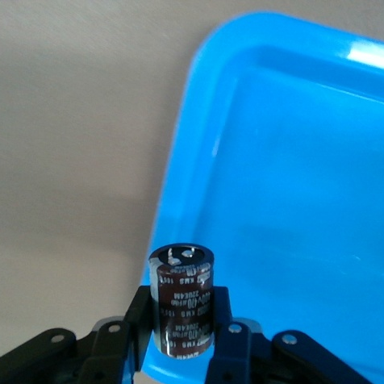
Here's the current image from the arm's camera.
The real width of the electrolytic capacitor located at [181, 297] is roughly 2.7 cm.
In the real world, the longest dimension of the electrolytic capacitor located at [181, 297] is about 5.2 cm.
